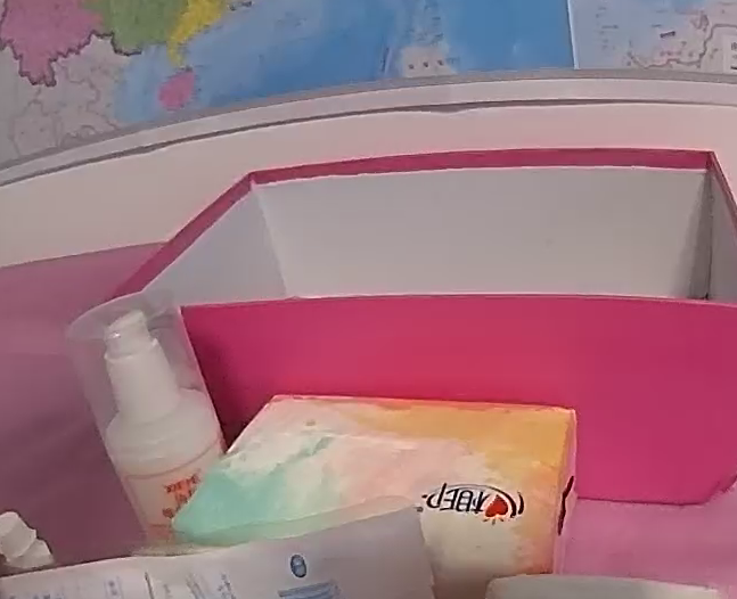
depth from camera for the spot at pixel 424,44 Answer: 41.6 cm.
Can you estimate how far the spot at pixel 354,475 is from the spot at pixel 424,44? Answer: 29.3 cm.
Let me check the distance from the spot at pixel 669,539 to the spot at pixel 512,337. Answer: 10.1 cm.
Find the distance between the spot at pixel 669,539 and the camera. Answer: 24.3 cm.
